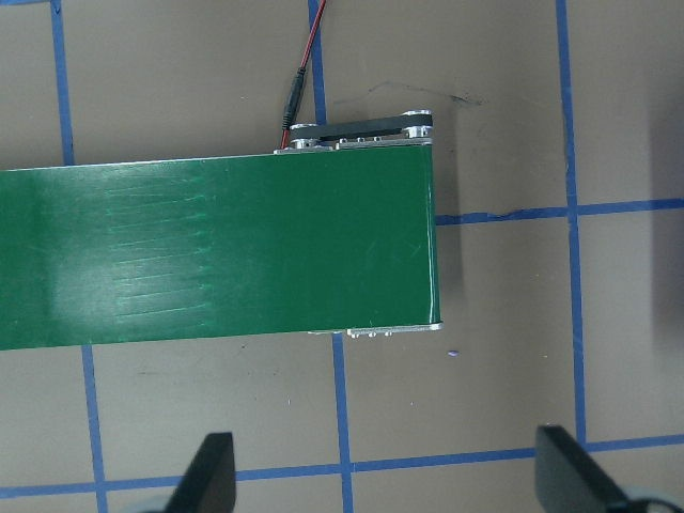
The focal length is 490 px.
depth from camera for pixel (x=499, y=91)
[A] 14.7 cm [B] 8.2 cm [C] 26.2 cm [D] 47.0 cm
[D]
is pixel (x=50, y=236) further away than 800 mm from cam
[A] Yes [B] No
[B]
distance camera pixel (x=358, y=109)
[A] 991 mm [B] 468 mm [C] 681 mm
[B]
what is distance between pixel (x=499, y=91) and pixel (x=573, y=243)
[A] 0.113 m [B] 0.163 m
[B]
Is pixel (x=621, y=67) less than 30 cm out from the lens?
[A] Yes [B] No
[B]
